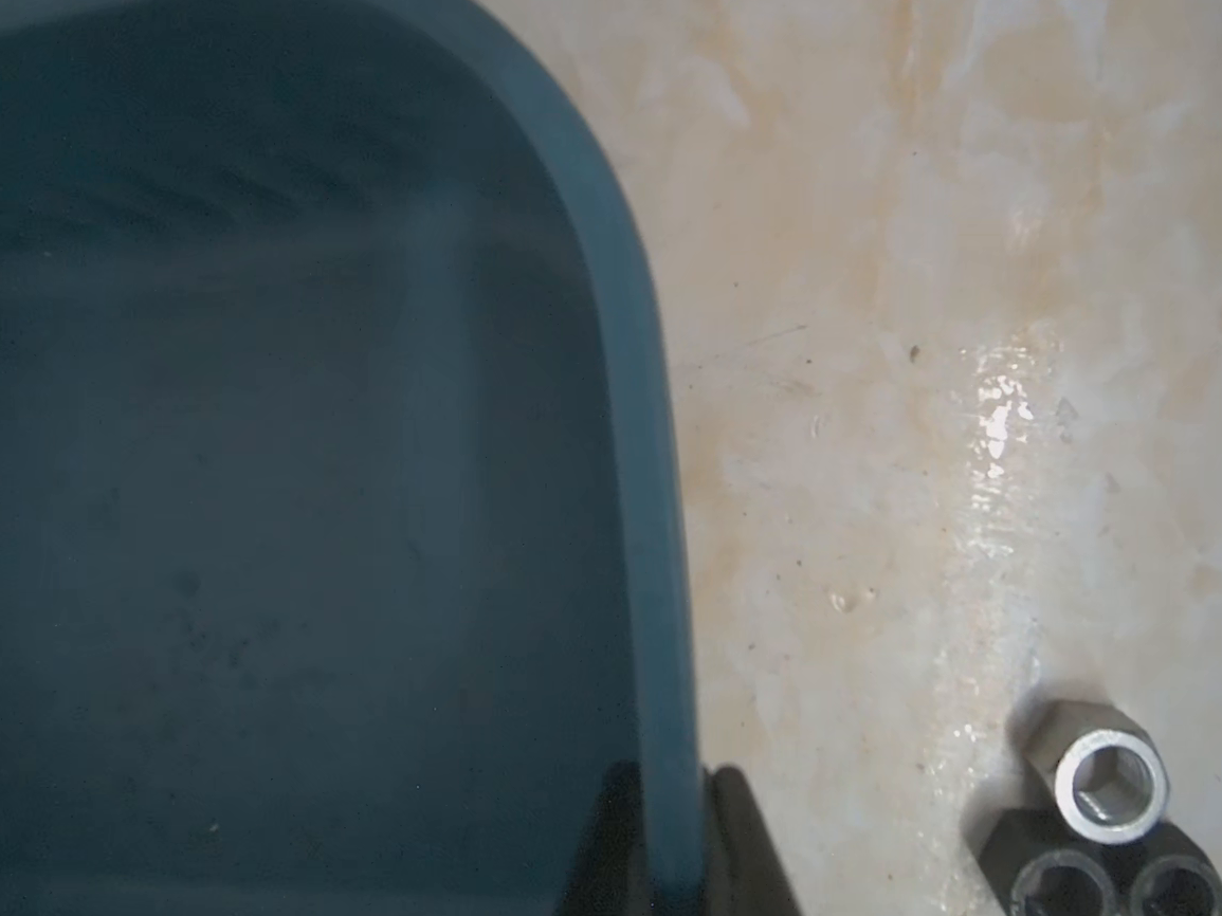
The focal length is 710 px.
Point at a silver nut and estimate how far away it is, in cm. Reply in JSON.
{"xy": [1090, 751], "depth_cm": 15.5}
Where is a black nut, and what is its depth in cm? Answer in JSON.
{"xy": [1041, 865], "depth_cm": 15.3}
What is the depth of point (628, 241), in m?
0.070
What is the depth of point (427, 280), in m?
0.156
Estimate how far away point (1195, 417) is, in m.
0.159
